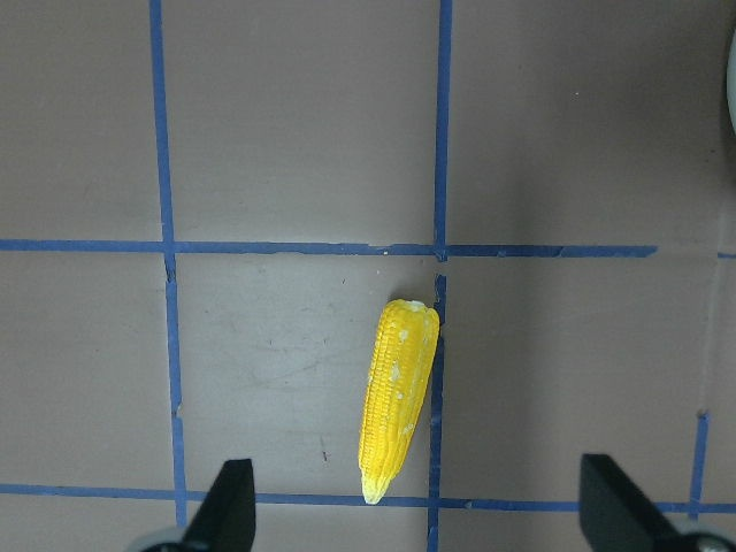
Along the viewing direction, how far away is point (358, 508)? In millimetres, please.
The depth is 512 mm.
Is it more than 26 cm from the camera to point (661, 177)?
Yes.
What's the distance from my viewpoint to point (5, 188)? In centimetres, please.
The camera is 47.3 cm from point (5, 188).
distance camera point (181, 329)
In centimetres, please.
About 48.8 cm from the camera.
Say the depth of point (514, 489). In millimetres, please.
Maybe 500 mm.
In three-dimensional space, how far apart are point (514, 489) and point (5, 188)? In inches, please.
Straight line: 21.3 in.
